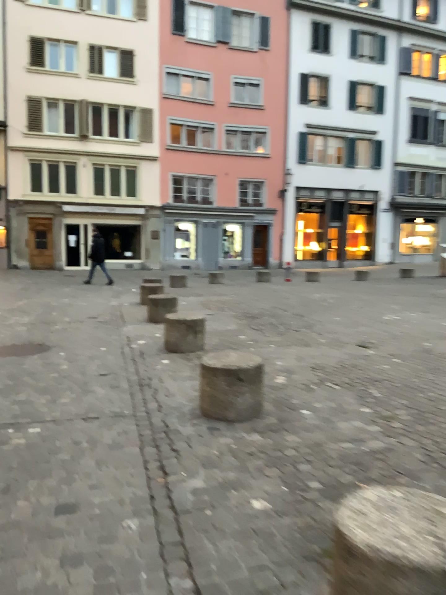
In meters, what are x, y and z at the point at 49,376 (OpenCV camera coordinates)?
(-1.64, 0.81, 4.71)

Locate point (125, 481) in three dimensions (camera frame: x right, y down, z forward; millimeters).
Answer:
(-531, 1044, 2738)

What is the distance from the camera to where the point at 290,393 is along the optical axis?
433cm

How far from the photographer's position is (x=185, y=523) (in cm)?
234

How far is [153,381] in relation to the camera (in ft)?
15.4

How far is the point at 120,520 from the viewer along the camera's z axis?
235cm

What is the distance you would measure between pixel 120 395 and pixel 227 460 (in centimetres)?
155

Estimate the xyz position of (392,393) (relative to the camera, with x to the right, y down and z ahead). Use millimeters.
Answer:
(1457, 870, 4258)

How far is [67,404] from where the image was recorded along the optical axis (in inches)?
156

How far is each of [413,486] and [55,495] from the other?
1.89m

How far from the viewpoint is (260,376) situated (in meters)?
3.69

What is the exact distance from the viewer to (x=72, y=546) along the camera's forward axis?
7.02 ft

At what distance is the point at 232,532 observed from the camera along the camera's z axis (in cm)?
227

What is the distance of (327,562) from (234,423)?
5.27ft

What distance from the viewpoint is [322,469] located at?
2.88 m

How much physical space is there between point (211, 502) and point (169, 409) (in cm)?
147
